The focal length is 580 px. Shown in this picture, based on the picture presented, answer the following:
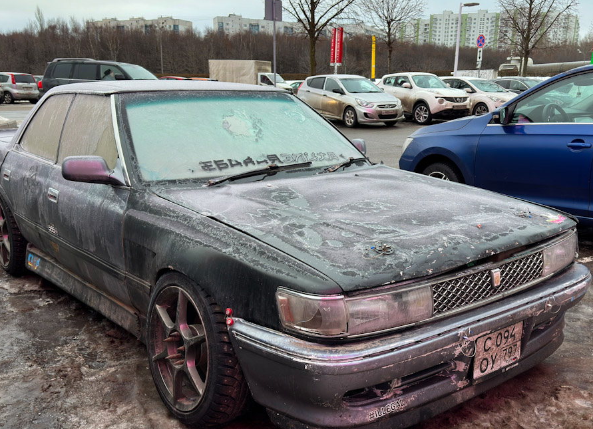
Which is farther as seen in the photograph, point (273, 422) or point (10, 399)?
point (10, 399)

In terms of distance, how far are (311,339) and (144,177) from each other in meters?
1.38

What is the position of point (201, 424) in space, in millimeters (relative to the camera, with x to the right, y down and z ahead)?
(-399, 885, 2439)

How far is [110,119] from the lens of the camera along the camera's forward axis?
3.22 metres

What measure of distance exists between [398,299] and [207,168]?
4.64 feet

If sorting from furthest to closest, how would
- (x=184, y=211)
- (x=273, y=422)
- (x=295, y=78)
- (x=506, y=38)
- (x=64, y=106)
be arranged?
(x=295, y=78), (x=506, y=38), (x=64, y=106), (x=184, y=211), (x=273, y=422)

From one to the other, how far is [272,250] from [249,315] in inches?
10.1

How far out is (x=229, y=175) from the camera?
3040mm

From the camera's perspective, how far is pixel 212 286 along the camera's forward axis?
2.31 metres

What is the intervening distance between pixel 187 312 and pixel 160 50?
67.4 metres

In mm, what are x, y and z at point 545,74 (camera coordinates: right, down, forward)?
(23826, -13445, 55459)

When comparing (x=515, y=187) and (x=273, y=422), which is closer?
(x=273, y=422)

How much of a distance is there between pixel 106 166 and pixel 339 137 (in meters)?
1.58

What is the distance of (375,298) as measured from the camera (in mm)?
2016

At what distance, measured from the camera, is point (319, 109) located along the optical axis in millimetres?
18058

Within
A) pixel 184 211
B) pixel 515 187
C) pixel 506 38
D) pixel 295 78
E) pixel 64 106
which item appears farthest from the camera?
pixel 295 78

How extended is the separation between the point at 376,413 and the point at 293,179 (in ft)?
4.68

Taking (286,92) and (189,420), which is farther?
(286,92)

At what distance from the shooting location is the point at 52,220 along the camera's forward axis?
362 cm

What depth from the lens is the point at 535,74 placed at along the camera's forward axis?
2277 inches

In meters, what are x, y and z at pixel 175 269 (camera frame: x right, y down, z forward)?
(-0.53, 0.24, 2.51)

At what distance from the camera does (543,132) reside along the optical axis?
5020 mm

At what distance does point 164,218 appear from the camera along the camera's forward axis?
264 cm
